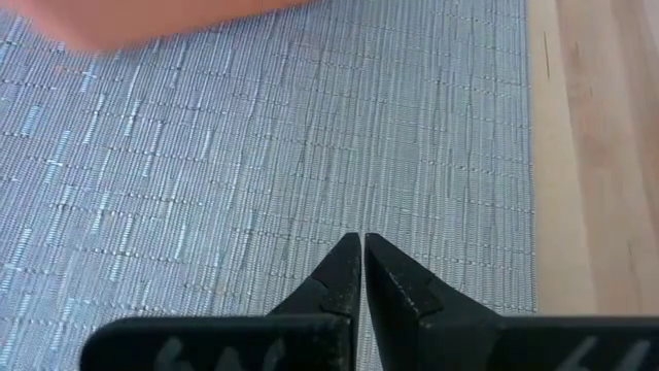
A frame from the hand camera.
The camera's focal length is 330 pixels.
The distance from the mat at x=258, y=186 to pixel x=323, y=240 is 0.05 metres.
The camera is separated from the mat at x=258, y=186 by 0.18 metres.
The camera's distance to pixel x=141, y=323 comes out to 0.04 metres.
The distance from pixel x=419, y=295 to pixel x=427, y=241 is 0.12 metres.
Comparing how far pixel x=427, y=241 and pixel x=419, y=295 are from the camera, the farther is pixel x=427, y=241.
The camera's distance to pixel x=221, y=230 comes out to 0.17 metres.
Measured in 3D, the distance from pixel x=163, y=218 to pixel x=141, y=323 is 0.15 metres.
